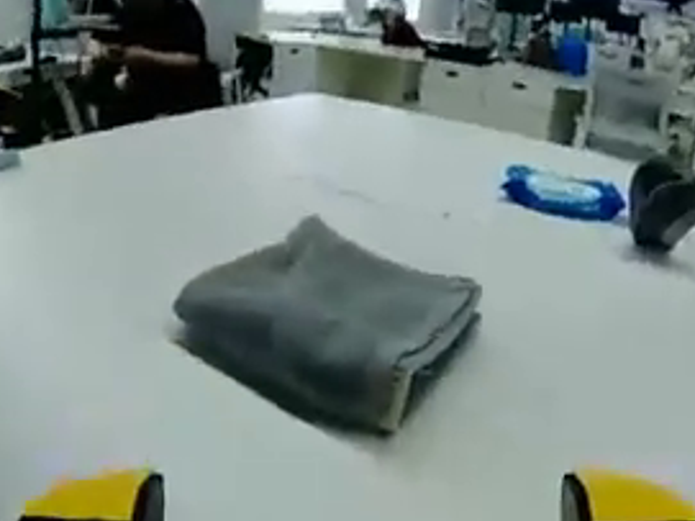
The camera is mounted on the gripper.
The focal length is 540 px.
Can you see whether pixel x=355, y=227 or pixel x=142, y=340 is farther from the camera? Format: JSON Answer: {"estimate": "pixel x=355, y=227"}
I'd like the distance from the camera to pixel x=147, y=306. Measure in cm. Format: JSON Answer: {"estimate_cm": 42.0}
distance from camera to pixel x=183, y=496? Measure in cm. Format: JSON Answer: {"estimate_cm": 26.0}
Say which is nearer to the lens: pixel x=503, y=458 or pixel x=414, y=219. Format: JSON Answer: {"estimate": "pixel x=503, y=458"}
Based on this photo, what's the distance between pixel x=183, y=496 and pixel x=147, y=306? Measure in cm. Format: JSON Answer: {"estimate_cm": 19.8}
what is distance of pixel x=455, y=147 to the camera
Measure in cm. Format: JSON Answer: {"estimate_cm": 97.8}
